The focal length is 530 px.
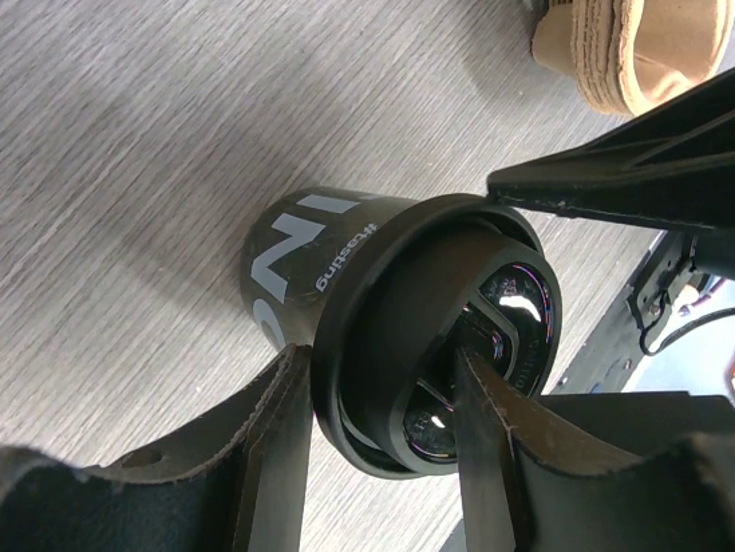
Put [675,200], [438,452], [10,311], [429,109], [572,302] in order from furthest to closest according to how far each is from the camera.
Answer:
1. [572,302]
2. [429,109]
3. [10,311]
4. [438,452]
5. [675,200]

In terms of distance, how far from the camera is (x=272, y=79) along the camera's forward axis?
19.7cm

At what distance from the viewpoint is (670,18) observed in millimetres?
265

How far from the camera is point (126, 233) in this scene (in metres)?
0.183

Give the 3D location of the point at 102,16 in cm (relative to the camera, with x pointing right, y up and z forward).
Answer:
(-7.8, 7.7, 16.0)

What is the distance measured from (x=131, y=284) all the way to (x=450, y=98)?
16.2cm

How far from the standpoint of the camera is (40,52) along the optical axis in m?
0.155

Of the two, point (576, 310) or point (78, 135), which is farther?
point (576, 310)

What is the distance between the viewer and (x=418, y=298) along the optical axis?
5.01 inches

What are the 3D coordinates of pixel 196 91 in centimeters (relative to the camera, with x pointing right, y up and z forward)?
(-5.8, 6.2, 18.2)

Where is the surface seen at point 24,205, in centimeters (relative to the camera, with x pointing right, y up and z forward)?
(-10.4, 2.1, 16.3)

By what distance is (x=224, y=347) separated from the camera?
0.219m

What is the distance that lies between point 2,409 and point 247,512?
0.145 metres

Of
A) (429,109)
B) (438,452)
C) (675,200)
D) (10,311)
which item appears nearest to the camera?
(675,200)

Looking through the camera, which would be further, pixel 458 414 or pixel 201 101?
pixel 201 101

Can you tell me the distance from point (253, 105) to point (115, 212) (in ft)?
0.201

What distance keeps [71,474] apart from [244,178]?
0.562ft

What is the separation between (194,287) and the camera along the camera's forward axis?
20.3 centimetres

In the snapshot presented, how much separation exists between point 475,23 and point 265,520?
0.767 feet

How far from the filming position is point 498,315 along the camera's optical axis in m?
0.144

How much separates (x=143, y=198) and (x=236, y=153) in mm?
37

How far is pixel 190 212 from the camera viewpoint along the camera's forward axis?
194mm

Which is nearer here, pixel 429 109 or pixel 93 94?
pixel 93 94
